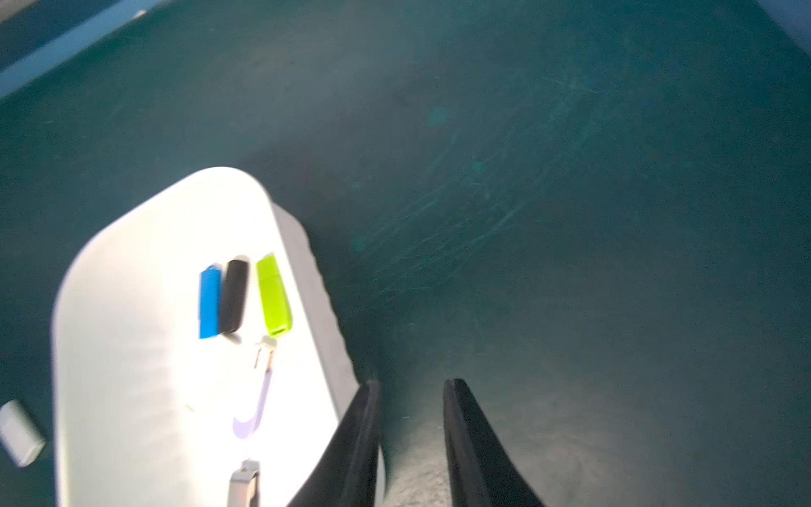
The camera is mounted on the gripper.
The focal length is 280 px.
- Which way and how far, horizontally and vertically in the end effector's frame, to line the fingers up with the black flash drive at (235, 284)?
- left 14.1 cm and down 4.4 cm
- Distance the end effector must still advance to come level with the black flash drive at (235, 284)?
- 13.1 cm
